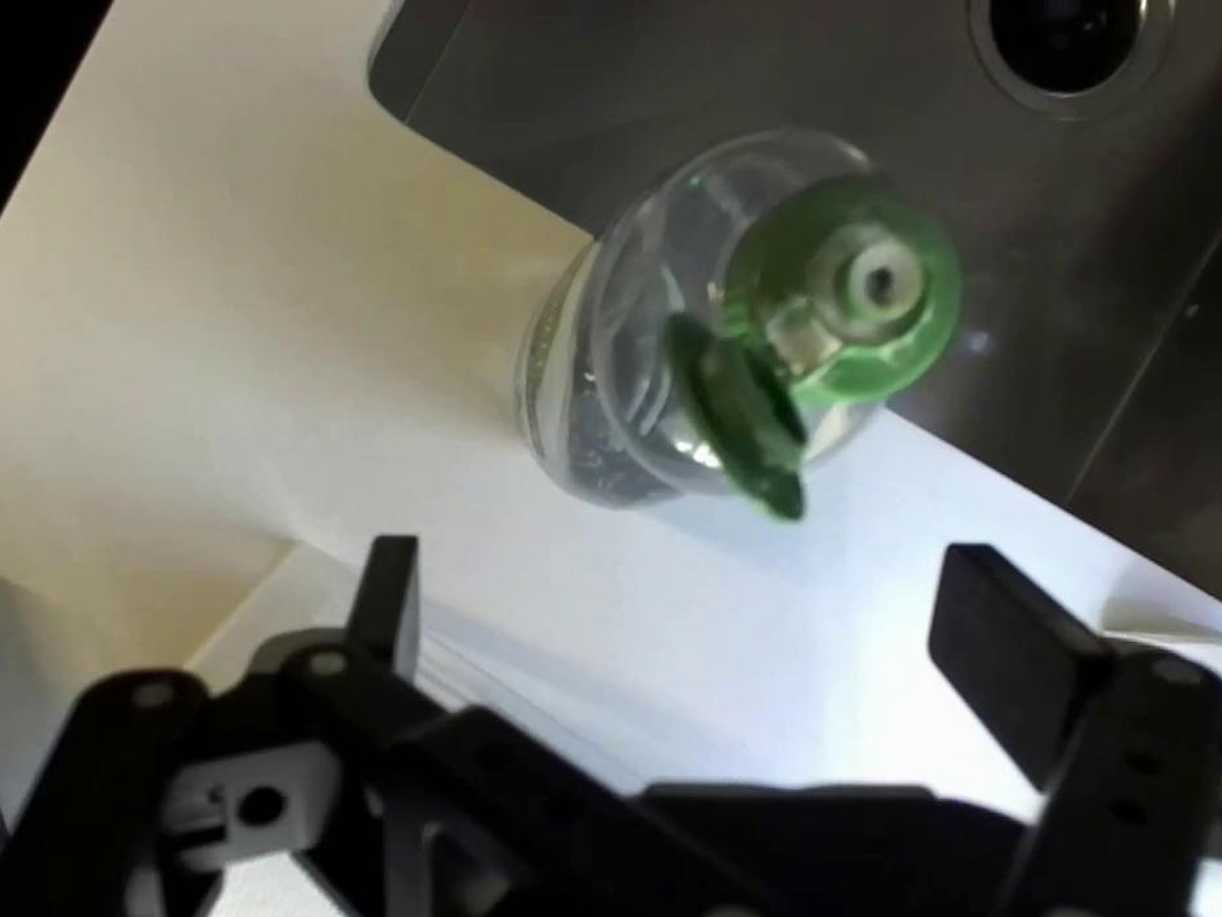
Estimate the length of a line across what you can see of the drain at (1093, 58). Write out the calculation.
True size ≈ 10.4 cm
Edges: (981, 58), (1161, 58)
Size in pixels = 1161 - 981 = 180 px
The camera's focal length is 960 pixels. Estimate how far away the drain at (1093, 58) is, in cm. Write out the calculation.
Distance = focal length × true size / size in pixels = 960 × 10.4 / 180 = 55.5 cm
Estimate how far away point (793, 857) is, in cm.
8.7
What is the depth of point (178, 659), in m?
0.346
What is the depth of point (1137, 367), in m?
0.544
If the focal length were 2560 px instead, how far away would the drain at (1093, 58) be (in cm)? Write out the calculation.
Distance = focal length × true size / size in pixels = 2560 × 10.4 / 180 = 147.9 cm
